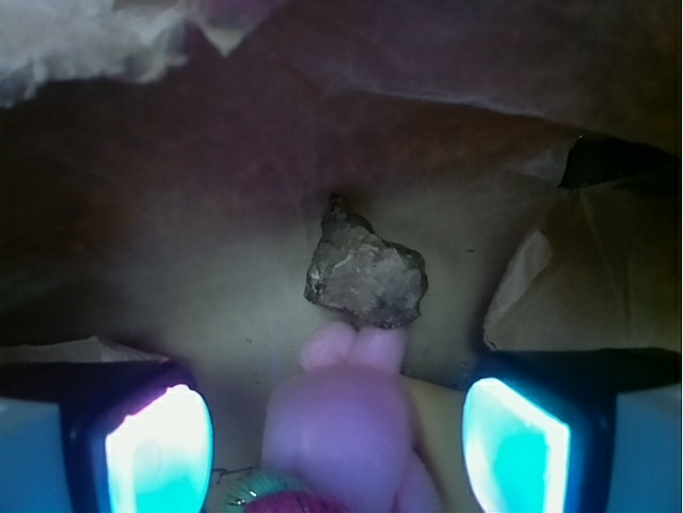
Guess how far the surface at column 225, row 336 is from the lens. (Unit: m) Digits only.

0.113

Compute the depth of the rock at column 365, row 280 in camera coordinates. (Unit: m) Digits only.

0.093

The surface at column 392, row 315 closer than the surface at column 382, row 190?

Yep

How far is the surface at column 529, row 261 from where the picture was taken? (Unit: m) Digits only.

0.095

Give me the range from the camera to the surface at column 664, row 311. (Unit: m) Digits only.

0.106

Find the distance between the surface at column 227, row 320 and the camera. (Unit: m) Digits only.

0.114

